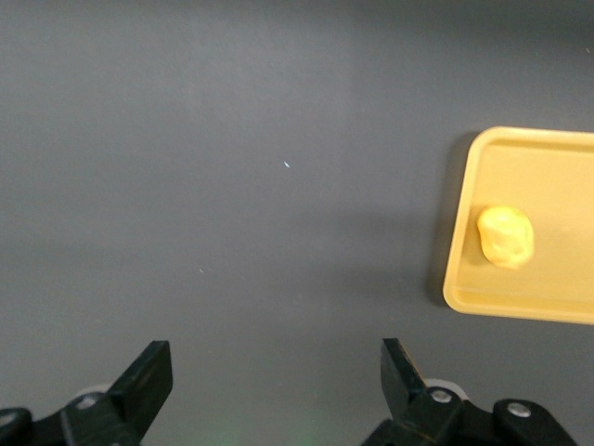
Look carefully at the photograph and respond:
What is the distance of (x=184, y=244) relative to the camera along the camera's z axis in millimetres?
558

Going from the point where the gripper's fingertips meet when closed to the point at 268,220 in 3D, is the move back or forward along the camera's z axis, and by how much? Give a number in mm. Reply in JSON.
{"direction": "forward", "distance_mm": 375}

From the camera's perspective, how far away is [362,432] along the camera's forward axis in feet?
2.060

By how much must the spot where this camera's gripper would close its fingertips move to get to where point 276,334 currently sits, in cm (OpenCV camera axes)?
(-2.9, 11.3, 42.4)

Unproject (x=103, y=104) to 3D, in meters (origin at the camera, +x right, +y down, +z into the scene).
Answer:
(-0.281, -0.175, 0.510)

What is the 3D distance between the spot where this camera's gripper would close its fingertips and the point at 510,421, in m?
0.097

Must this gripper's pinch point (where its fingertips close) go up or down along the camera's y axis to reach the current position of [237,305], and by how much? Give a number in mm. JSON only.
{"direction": "down", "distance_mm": 64}

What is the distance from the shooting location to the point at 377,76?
0.478 metres

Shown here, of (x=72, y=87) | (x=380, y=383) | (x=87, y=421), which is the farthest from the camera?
(x=380, y=383)

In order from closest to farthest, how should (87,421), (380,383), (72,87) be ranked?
(87,421)
(72,87)
(380,383)

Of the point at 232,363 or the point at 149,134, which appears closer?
the point at 149,134

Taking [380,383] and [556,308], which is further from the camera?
[380,383]

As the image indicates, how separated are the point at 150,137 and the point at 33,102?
6.93 inches

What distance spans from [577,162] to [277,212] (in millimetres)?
419

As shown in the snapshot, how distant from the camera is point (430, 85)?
47.6 centimetres

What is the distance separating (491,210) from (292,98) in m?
0.309

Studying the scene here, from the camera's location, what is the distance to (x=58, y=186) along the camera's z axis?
0.545 m

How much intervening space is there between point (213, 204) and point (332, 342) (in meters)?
0.290

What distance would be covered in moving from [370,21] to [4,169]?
57.7cm

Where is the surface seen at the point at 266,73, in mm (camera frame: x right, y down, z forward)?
(-45, -207, 486)

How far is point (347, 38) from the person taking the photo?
46.8 cm

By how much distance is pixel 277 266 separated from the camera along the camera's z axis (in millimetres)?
557

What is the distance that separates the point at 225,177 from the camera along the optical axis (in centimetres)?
52.6

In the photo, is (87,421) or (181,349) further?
(181,349)

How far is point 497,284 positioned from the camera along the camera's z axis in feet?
1.762

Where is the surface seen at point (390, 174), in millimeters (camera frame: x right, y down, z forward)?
(128, -75, 510)

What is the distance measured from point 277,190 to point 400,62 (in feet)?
0.786
